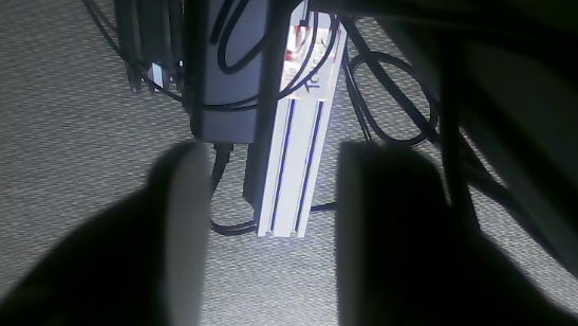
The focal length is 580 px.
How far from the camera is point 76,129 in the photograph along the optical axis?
706 millimetres

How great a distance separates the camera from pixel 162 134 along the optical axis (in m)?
0.726

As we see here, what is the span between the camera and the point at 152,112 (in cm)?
70.9

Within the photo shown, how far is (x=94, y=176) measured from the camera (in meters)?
0.739

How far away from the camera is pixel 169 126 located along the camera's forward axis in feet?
2.364

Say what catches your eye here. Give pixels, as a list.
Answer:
- aluminium frame leg (290, 139)

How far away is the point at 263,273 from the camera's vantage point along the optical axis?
0.811 metres

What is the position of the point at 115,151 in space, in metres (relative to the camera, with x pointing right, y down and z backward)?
(-0.219, -0.013, -0.728)

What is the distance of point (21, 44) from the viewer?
65.2 cm

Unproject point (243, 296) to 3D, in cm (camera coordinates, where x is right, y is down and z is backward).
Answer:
(-6.7, 19.7, -83.0)

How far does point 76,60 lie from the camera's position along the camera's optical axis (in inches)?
26.23
